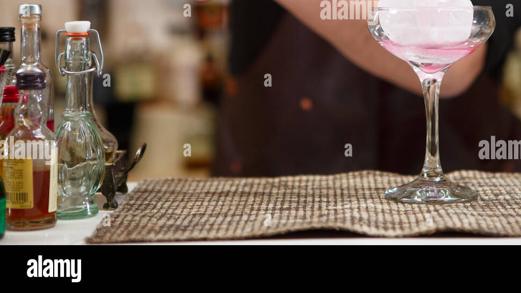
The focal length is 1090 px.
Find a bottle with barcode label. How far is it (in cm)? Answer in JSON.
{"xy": [30, 159], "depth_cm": 81.8}
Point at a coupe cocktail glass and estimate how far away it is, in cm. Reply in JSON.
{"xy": [431, 65], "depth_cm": 90.3}
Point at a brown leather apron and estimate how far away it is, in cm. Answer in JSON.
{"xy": [355, 97], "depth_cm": 139.2}
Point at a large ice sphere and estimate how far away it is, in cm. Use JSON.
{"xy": [428, 18], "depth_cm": 87.3}
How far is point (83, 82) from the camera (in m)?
0.879
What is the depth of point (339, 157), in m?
1.385
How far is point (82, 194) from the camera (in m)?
0.866
